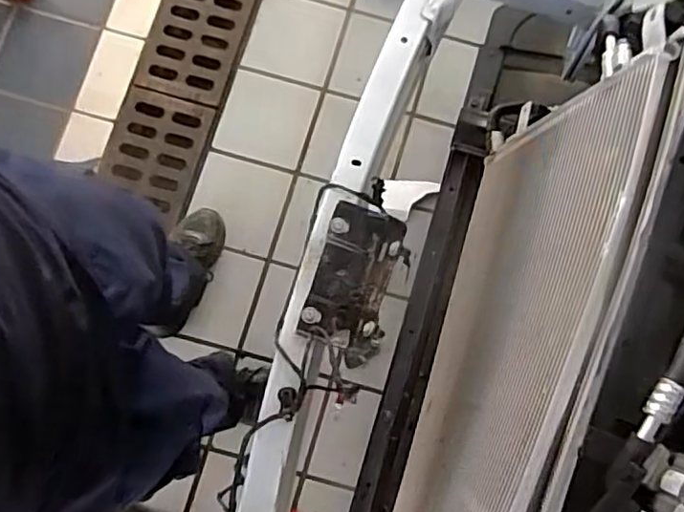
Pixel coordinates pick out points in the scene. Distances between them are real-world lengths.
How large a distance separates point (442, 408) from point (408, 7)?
0.50 metres

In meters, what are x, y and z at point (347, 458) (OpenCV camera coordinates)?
(0.015, 0.426, 1.311)

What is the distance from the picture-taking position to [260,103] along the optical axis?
4.818 feet

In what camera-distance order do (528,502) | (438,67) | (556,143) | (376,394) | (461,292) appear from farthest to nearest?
(438,67) → (376,394) → (461,292) → (556,143) → (528,502)

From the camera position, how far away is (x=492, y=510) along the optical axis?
583 mm

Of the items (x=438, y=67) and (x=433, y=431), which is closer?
(x=433, y=431)

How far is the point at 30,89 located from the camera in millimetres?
1496

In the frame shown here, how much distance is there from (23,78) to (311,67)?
24.62 inches

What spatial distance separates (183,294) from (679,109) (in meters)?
0.88

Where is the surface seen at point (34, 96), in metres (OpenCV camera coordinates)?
(-0.657, -0.342, 1.492)

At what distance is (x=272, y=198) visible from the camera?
1425mm

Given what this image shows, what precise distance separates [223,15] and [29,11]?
1.398 feet

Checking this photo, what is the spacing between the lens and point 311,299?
2.250ft

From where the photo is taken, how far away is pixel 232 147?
4.749 feet

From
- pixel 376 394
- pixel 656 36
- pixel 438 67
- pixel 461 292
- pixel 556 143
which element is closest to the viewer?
pixel 656 36

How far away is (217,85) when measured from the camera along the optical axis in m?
1.48

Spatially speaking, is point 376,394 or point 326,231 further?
point 376,394

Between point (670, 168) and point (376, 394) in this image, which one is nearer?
point (670, 168)

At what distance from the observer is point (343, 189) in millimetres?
718

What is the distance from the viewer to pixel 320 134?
1.44 metres

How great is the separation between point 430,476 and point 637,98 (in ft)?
1.64

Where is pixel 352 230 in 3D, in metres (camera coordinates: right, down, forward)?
(0.014, -0.027, 0.714)

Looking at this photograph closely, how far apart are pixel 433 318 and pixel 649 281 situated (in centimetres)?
46.9
